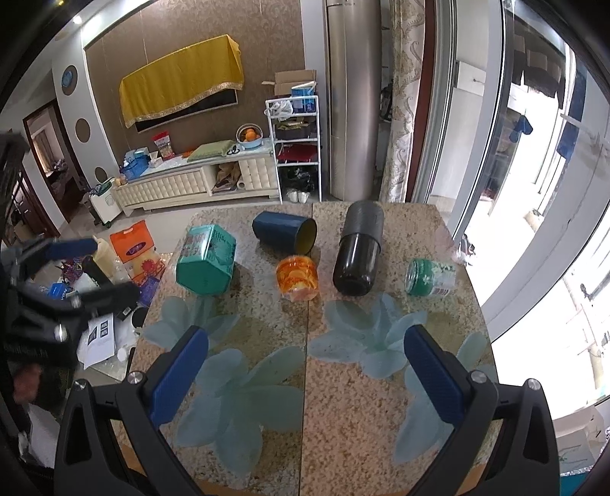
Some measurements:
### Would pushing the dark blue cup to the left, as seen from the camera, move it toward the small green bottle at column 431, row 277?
no

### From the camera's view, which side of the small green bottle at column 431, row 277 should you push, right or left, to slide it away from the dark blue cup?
left

